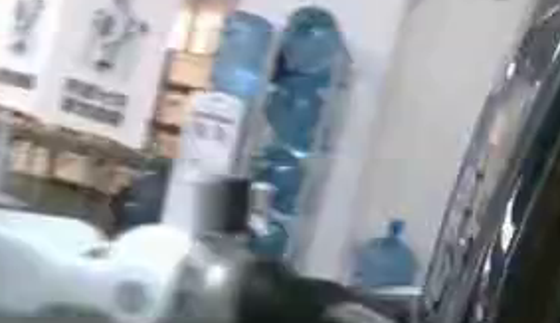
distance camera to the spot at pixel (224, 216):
45.2 centimetres.
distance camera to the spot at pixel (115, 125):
288.6 centimetres.
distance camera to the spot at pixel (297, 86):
236.3 centimetres.
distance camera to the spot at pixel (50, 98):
298.9 centimetres.
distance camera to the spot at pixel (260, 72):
247.5 centimetres.
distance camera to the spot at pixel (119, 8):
290.2 centimetres.
